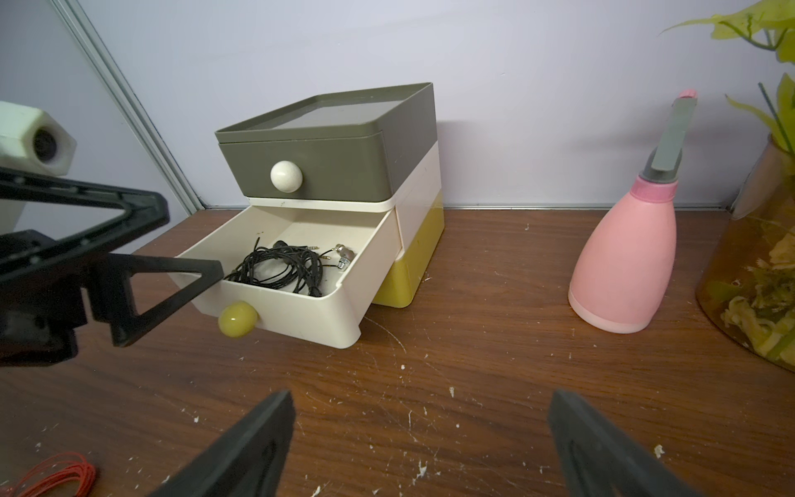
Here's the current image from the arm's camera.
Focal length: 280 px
> Suppose the white knob were carried across to the other side of the gripper. Would the gripper then be to the right of it, as the camera sees it? Format: JSON
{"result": "no"}
> If an object at the centre and the pink bottle located at (625, 264) were listed from left to right, would the pink bottle located at (625, 264) be listed after or before the centre object? Format: JSON
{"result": "after"}
> Seen from behind a backlit sign showing this photo, does the white knob appear to the right or left of the pink bottle located at (625, 264)? Format: JSON
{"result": "right"}
